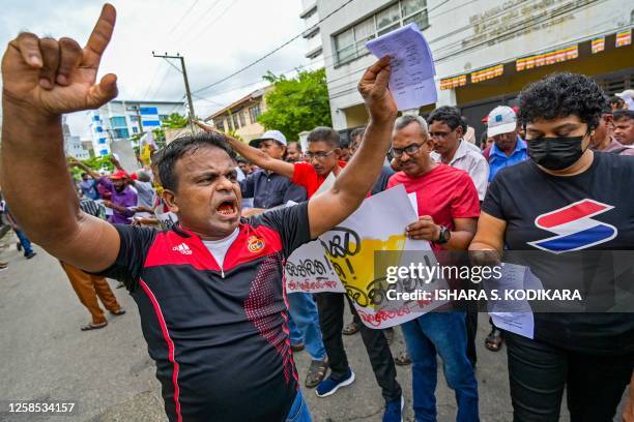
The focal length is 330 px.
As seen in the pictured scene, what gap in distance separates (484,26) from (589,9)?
286 centimetres

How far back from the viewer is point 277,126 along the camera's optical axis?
65.2 feet

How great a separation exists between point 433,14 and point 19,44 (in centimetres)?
1448

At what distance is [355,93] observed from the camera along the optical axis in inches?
637

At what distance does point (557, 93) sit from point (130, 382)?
4042mm

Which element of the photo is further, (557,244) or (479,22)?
(479,22)

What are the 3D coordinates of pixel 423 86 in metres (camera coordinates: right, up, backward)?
(0.44, 0.52, -1.39)

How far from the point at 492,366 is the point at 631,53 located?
11.5m

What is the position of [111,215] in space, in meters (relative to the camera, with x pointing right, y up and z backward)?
(-3.50, -0.08, -5.70)

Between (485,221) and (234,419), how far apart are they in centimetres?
141

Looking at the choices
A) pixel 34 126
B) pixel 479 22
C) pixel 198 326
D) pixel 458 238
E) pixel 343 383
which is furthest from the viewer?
pixel 479 22

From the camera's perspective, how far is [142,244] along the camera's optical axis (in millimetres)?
1350

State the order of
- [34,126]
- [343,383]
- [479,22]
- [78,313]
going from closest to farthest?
[34,126] < [343,383] < [78,313] < [479,22]

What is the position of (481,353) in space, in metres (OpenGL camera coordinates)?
(1.51, -1.31, -3.07)

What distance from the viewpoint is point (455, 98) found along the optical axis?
12531mm

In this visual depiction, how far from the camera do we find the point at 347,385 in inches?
111

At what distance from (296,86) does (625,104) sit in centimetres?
1757

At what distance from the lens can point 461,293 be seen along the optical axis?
1921mm

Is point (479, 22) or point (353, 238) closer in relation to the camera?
point (353, 238)

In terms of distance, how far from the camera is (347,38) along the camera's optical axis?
16469 mm

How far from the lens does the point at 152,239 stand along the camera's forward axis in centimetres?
140

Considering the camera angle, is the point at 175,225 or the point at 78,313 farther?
the point at 78,313

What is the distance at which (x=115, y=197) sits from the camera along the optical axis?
5766 mm
